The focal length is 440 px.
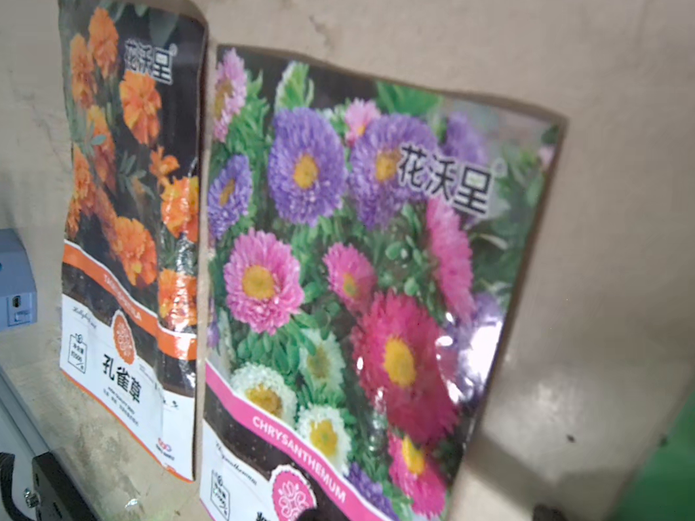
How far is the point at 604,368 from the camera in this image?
77mm

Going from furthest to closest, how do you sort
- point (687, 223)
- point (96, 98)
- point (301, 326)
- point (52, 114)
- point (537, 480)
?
point (52, 114) > point (96, 98) > point (301, 326) > point (537, 480) > point (687, 223)

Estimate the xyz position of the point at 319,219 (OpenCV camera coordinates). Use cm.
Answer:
(-0.6, -1.0, 12.6)

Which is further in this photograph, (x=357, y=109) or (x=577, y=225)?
(x=357, y=109)

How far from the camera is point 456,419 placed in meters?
0.102

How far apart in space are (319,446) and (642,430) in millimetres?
97

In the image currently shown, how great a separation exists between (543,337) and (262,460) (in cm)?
11.9

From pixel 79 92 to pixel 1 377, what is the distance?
0.309 m

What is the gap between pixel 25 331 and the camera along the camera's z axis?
351 millimetres

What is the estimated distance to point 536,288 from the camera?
0.279 feet

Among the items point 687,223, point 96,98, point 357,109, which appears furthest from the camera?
point 96,98

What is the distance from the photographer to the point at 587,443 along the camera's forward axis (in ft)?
0.265

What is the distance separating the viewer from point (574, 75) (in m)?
0.075

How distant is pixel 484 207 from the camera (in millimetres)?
90

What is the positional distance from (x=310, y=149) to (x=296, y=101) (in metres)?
0.012

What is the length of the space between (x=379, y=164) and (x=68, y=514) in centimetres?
33.8

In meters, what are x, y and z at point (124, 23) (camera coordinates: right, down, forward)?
(-0.073, -0.074, 0.172)

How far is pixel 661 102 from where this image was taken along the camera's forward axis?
0.066 meters

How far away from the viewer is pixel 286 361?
0.146 m

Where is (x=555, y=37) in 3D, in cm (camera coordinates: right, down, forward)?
(3.8, -3.8, 7.7)

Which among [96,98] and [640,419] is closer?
[640,419]

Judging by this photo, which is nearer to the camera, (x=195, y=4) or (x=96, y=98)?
(x=195, y=4)

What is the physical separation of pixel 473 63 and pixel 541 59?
1.5cm
